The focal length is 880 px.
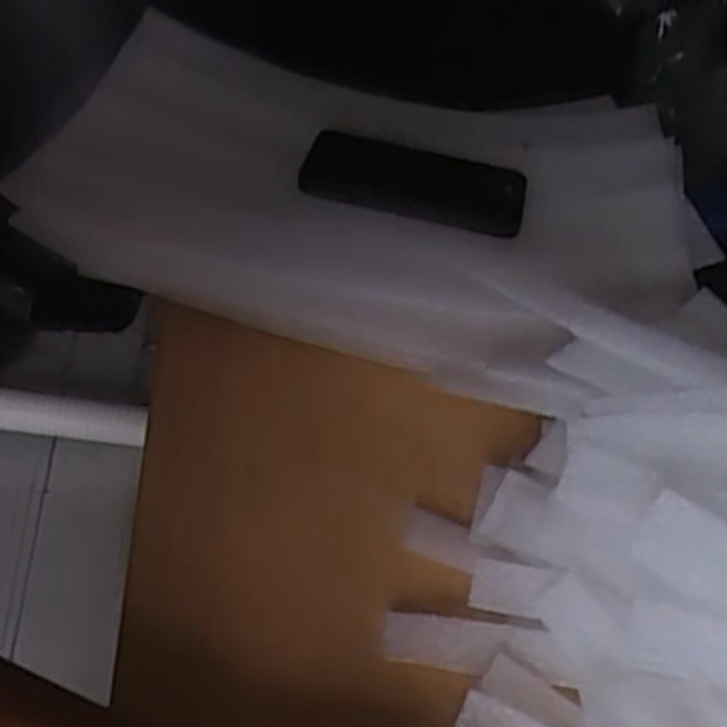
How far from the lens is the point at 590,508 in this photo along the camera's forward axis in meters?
0.40

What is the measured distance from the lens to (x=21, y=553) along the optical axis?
56.31 inches

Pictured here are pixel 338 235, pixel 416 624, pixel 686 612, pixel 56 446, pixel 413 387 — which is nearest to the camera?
pixel 686 612

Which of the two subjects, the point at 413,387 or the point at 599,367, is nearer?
the point at 599,367

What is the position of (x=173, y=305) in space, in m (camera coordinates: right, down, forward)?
(-0.113, -0.033, 0.533)

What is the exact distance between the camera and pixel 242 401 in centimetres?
51.6

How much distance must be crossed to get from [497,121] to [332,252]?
23.8 centimetres

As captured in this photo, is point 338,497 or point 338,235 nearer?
point 338,497

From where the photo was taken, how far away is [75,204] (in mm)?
557

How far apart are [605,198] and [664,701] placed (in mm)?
396

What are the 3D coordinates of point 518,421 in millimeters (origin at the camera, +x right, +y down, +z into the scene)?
(83, 31, 469)

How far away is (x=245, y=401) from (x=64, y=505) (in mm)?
1029

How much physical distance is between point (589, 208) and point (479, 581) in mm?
326

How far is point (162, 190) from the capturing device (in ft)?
1.85

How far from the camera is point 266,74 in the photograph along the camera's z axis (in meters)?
0.69

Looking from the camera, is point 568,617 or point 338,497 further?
point 338,497

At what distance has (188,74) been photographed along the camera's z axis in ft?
2.15

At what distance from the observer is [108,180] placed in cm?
57.2

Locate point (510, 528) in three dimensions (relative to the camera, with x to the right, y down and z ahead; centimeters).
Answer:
(7.1, 8.0, 42.1)

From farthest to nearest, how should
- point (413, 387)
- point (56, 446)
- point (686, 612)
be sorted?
point (56, 446) > point (413, 387) > point (686, 612)

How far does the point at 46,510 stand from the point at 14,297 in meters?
0.42

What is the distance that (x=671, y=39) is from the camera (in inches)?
53.52

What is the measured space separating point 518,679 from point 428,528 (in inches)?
4.07
